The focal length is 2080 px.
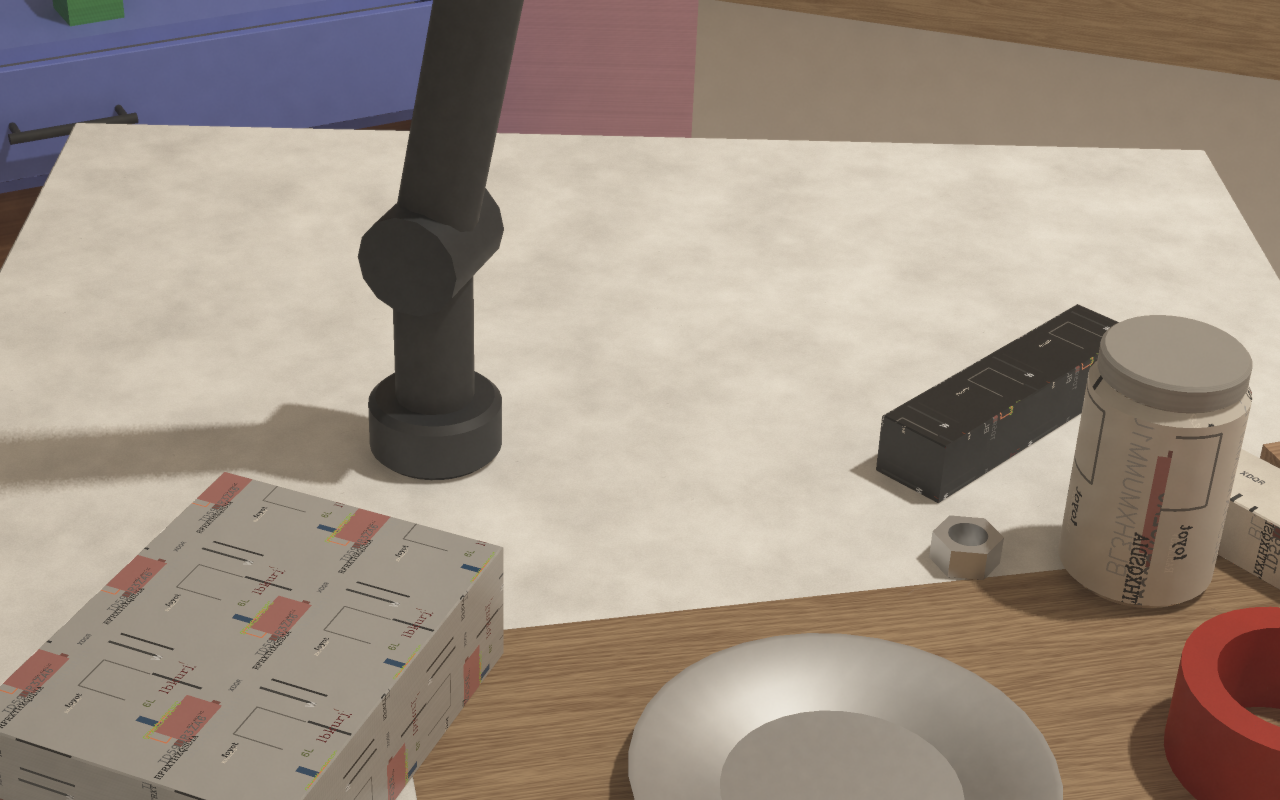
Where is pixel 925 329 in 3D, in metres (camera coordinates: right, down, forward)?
(0.178, -0.044, 1.295)

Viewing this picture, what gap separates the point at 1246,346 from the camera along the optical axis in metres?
1.291

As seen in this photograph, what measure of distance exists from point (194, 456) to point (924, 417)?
0.403 meters

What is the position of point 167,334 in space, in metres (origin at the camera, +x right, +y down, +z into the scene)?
(-0.286, -0.040, 1.258)

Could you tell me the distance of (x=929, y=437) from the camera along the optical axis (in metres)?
1.120

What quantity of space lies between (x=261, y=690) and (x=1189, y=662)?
416 mm

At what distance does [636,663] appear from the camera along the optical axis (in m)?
1.007

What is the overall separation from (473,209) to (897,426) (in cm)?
26.1

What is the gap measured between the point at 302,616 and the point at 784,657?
0.758 ft

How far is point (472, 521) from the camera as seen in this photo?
1104 mm

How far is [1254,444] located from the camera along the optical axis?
119.5 centimetres

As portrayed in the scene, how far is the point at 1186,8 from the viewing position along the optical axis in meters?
3.829

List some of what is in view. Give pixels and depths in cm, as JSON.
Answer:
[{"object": "nut", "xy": [966, 547], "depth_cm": 106.9}]

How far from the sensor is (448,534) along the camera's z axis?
981 millimetres

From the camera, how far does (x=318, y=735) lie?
0.858 m

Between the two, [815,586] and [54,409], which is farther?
[54,409]

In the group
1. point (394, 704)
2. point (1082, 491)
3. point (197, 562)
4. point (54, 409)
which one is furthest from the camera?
point (54, 409)

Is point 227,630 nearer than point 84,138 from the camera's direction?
Yes
